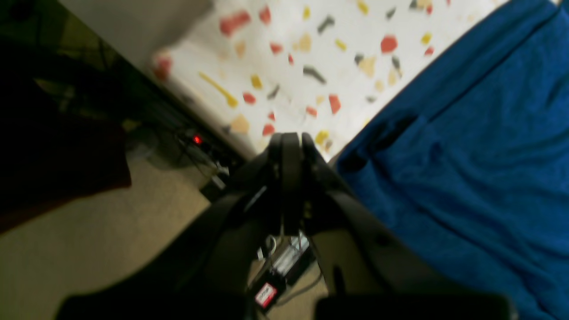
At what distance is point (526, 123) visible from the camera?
0.20 m

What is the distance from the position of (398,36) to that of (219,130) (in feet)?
0.49

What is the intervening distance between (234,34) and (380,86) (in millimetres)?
111

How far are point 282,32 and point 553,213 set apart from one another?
275mm

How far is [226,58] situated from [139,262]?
106.7 centimetres

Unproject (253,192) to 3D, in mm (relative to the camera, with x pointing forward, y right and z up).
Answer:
(83, -12, -10)

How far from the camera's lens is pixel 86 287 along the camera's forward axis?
37.14 inches

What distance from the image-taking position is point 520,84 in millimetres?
194

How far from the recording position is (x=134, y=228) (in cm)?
93.8

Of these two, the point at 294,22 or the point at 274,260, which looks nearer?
the point at 294,22

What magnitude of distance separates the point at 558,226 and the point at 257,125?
0.908 feet

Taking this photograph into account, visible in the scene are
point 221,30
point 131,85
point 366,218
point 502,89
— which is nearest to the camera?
point 366,218

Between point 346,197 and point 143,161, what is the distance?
1.02 metres

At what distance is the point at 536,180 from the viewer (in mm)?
204

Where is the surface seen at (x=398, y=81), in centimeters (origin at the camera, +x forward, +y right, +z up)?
(18.4, 8.4, 6.2)

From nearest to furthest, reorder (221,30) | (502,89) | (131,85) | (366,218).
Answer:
(366,218), (221,30), (502,89), (131,85)

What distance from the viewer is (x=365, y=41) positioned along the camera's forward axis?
0.18 m

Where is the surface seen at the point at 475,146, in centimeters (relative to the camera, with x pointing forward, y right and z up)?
(19.5, 15.2, 1.3)

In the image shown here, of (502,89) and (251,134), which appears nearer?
(251,134)

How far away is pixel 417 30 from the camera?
18.0 centimetres

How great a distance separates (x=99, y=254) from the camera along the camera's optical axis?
93.7cm

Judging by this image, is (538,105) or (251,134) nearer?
(251,134)

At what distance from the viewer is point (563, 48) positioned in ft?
0.64
